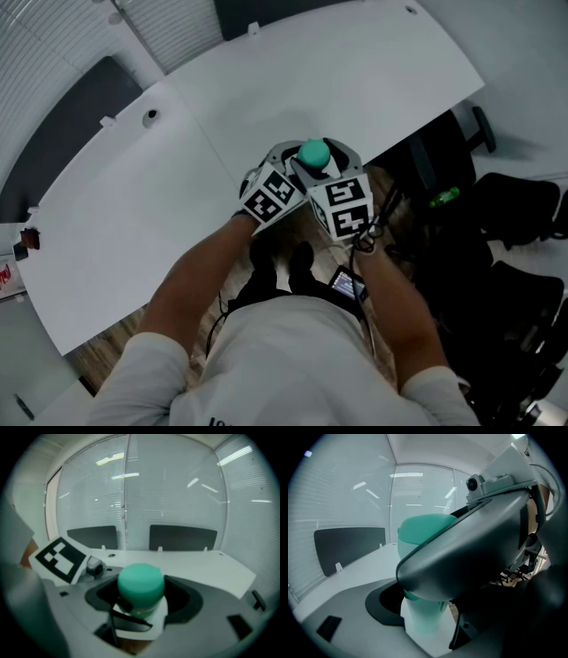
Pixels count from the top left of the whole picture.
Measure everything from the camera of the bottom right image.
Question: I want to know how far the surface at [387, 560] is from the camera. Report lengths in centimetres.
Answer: 43.5 cm

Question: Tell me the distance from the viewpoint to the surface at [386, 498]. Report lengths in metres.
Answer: 0.794 m

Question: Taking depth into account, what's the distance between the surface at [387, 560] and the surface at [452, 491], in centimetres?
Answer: 147.6 cm

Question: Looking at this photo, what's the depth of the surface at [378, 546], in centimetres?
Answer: 66.7 cm

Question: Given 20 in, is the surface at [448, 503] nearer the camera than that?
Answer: No

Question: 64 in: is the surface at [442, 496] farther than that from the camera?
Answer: No

